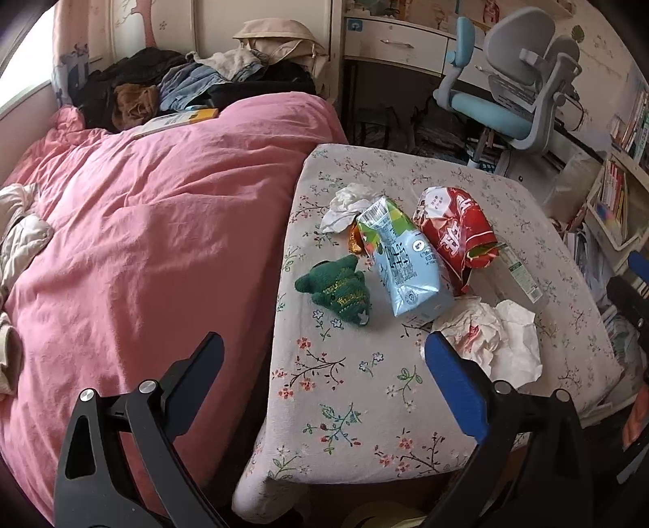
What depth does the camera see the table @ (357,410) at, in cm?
16.7 centimetres
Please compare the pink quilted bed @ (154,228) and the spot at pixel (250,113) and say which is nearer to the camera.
the pink quilted bed @ (154,228)
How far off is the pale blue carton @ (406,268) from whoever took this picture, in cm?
20.1 centimetres
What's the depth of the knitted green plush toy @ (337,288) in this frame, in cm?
21.0 centimetres
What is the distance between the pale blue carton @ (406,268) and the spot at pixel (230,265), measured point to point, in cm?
17.3 centimetres
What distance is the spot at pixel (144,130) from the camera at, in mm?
476 millimetres
